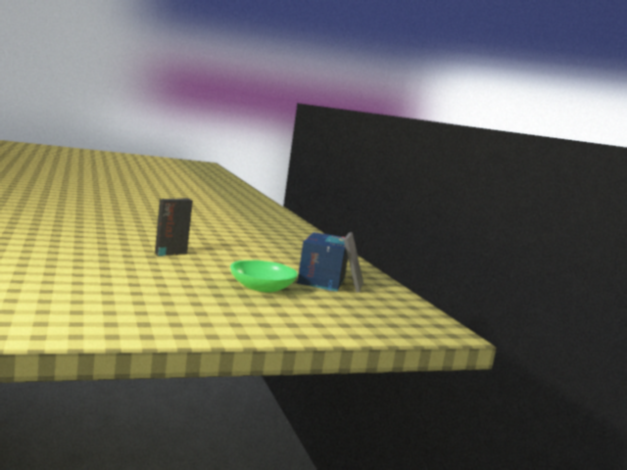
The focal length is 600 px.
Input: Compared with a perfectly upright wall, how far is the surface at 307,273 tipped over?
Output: about 0°
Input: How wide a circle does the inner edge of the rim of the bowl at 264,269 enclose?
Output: about 8.3 cm
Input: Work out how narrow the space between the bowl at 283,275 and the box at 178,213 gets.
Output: about 11.7 cm
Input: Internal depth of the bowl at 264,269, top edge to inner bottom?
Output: about 2.1 cm
